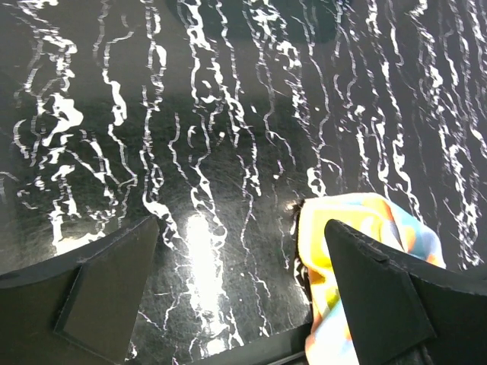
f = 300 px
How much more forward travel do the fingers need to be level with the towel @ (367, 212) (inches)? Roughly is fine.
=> About 7 inches, forward only.
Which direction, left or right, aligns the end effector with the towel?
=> For the towel, it's right.
